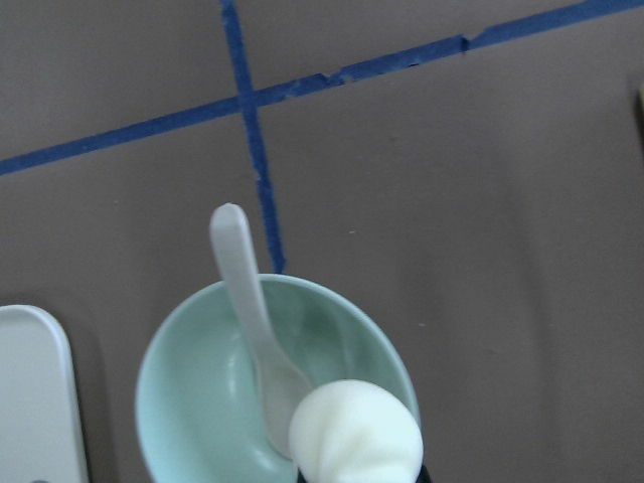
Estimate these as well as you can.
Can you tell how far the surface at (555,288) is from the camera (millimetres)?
about 241 mm
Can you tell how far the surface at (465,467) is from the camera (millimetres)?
about 250 mm
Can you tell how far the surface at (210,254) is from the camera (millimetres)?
about 280 mm
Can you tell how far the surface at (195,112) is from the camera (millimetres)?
about 282 mm
